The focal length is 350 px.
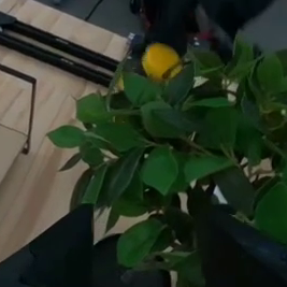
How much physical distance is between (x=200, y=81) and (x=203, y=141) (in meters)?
0.05

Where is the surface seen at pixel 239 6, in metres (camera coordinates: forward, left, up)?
(0.372, -0.097, 0.140)

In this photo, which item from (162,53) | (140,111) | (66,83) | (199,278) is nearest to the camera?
(199,278)

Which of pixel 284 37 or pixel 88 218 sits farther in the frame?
pixel 284 37

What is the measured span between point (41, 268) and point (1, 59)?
2.463 ft

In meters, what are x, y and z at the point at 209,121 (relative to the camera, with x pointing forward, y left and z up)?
(0.228, -0.041, 0.014)

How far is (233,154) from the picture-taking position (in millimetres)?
233

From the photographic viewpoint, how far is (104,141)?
23.8cm

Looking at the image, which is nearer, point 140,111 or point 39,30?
point 140,111

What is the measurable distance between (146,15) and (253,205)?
7.666ft

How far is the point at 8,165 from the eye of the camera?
0.54 metres

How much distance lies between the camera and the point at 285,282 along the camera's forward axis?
6.2cm

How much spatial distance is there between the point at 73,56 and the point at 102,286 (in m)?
0.53

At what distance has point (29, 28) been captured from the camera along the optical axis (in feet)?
2.58

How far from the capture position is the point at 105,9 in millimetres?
2356

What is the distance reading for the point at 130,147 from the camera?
0.754 ft

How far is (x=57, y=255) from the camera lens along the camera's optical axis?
0.225ft

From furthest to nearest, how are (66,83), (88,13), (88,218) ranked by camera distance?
(88,13), (66,83), (88,218)

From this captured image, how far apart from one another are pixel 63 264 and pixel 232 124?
18.3cm

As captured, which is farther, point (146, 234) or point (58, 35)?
point (58, 35)

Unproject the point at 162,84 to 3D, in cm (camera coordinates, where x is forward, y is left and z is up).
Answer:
(24.9, -1.3, 4.1)

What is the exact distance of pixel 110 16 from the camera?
2320 millimetres

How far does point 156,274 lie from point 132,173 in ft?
1.05
